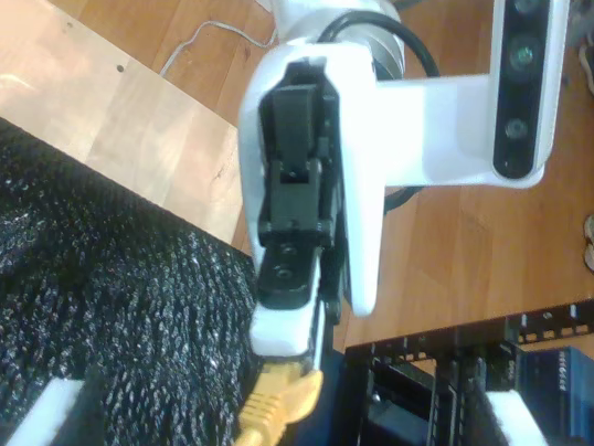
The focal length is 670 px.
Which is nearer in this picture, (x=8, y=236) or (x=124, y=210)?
(x=8, y=236)

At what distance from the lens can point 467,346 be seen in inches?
23.26

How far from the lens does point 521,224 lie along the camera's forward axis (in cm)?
265.7

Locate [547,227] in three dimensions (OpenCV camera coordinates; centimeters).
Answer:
(101.8, 2.0, 277.0)

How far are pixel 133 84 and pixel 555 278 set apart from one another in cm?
235.6

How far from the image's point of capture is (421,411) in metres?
0.734

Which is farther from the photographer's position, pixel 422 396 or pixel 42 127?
pixel 422 396

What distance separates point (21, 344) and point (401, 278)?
1.722m

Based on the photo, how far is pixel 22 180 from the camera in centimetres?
50.4

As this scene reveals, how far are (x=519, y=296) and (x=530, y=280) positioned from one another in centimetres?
11.5

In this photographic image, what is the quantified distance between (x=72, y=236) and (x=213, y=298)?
135 mm

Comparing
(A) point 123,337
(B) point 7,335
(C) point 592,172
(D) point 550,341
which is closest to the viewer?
(B) point 7,335

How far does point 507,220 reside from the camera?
2602mm

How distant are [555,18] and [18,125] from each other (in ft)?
1.605

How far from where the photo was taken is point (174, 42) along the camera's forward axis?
191.5 centimetres

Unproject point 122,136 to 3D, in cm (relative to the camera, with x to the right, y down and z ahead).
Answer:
(-18.0, -8.9, 69.1)

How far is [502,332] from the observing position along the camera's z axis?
1.869 feet

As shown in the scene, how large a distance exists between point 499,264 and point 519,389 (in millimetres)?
2027

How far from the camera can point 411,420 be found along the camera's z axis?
0.728m

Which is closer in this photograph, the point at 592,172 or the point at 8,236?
the point at 8,236

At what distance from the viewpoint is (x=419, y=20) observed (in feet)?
8.346

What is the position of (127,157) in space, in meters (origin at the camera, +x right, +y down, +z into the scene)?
(-0.173, -0.067, 0.688)

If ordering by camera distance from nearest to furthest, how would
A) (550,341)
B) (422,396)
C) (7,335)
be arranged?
(7,335)
(550,341)
(422,396)
